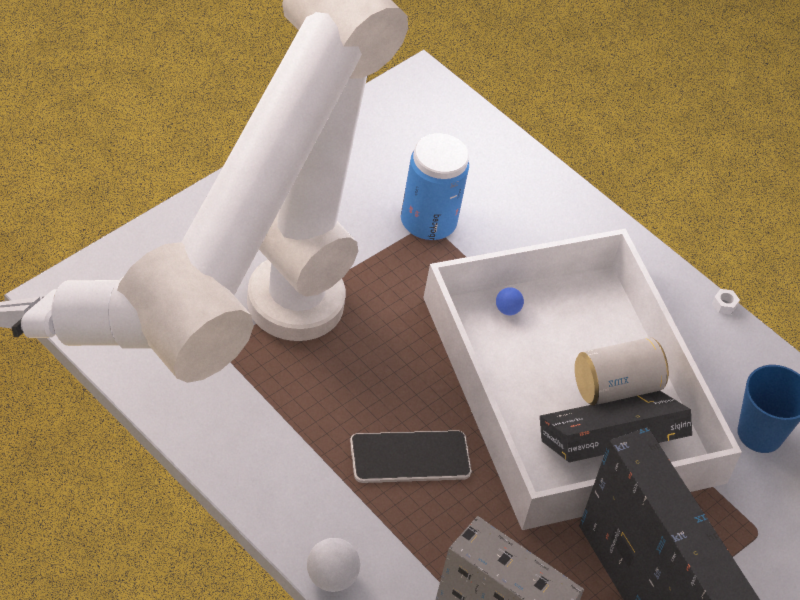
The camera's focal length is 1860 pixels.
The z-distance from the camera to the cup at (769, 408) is 2.58 m.
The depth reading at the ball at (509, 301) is 2.62 m.
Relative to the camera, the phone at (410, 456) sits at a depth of 2.47 m.
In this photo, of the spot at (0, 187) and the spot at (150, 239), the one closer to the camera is the spot at (150, 239).
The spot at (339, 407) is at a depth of 2.52 m.
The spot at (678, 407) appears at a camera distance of 2.49 m.
